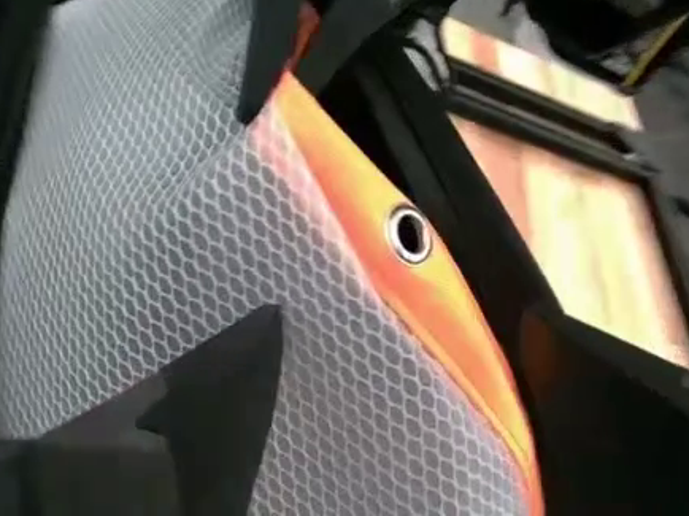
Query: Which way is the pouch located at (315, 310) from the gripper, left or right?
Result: left
